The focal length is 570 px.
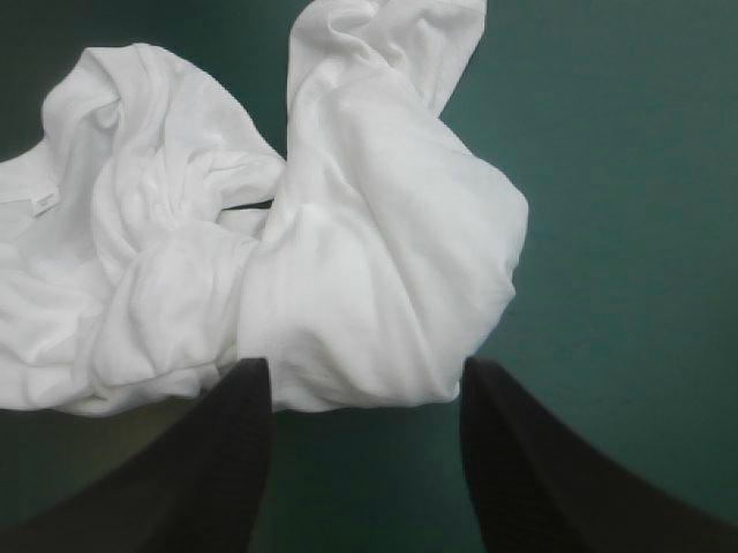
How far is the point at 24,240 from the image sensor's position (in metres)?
0.291

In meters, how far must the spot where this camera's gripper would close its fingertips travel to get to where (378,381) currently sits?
0.124

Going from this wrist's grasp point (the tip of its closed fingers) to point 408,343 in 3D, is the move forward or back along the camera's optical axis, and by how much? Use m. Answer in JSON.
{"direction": "forward", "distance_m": 0.120}

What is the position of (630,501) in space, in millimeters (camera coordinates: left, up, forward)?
(-32, -30, 69)

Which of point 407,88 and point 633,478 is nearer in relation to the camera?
point 633,478

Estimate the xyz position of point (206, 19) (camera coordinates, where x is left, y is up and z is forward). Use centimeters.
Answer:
(8.6, 12.6, 31.6)

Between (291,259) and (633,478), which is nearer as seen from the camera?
(633,478)

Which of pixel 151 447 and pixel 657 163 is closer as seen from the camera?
pixel 151 447

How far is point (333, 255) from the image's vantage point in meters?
0.252

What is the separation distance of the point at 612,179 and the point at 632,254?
0.131ft

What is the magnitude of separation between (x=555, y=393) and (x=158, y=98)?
9.83 inches

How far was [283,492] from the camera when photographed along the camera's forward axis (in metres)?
0.282

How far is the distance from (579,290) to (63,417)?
267 mm

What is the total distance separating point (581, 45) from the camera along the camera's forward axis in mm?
306

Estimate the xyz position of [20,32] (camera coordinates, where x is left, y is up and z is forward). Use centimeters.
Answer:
(19.1, 12.0, 31.9)

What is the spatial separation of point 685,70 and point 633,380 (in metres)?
0.163

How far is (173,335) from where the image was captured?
242 mm

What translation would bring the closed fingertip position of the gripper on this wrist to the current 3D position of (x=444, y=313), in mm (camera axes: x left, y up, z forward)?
(-32, 4, 119)

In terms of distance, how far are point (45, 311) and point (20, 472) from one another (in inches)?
3.39

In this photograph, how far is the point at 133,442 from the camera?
288 millimetres

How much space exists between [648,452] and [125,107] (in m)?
0.315

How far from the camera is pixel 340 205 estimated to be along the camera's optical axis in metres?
0.274

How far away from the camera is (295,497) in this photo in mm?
282

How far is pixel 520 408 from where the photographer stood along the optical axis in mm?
94

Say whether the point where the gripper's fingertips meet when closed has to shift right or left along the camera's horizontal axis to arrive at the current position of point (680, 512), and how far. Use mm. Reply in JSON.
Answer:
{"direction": "right", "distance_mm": 35}
